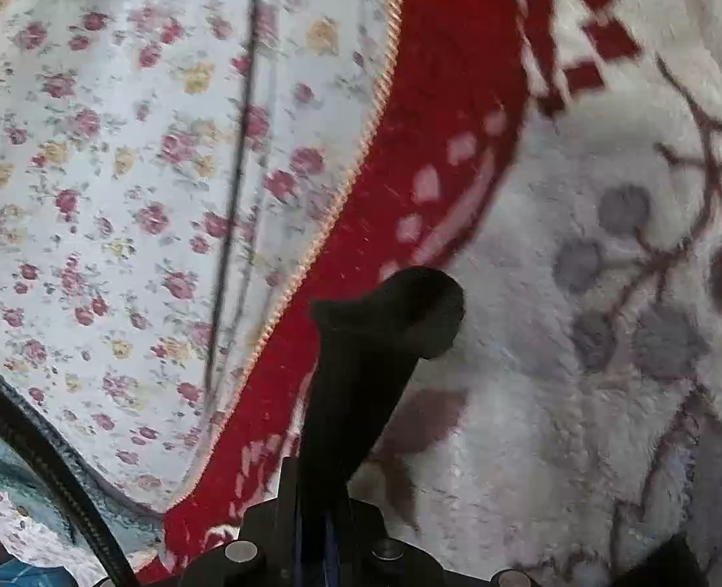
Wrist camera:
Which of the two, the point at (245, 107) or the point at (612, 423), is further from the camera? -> point at (245, 107)
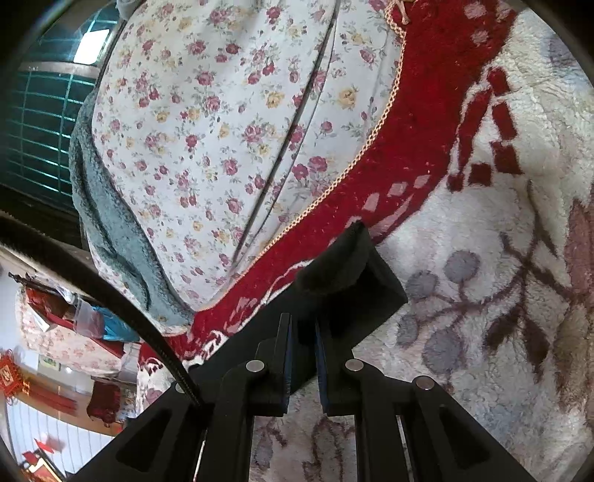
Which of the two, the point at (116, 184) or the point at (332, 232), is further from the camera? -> point at (116, 184)
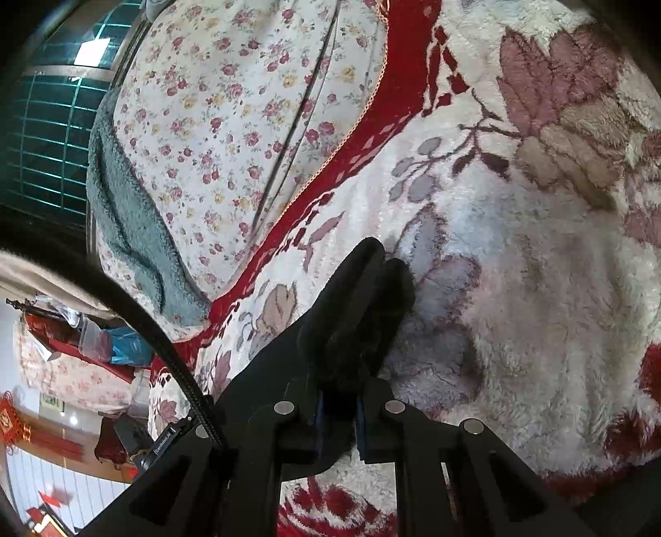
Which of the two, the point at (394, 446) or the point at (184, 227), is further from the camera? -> point at (184, 227)
